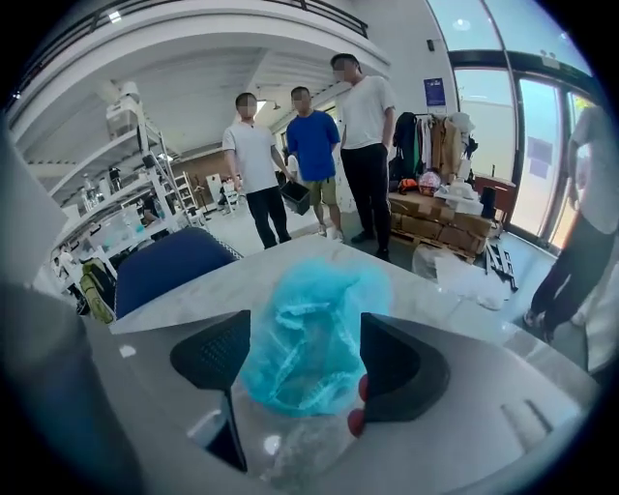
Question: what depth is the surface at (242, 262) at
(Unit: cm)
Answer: Around 29.2 cm.

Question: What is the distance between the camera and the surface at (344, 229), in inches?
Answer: Close to 76.0 in.

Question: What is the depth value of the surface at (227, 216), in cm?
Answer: Around 426.3 cm.

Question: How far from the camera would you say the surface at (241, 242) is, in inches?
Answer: The depth is 95.8 in.

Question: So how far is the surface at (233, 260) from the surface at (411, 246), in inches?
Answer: Somewhere around 62.9 in.

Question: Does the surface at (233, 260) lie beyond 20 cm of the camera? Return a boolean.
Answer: True

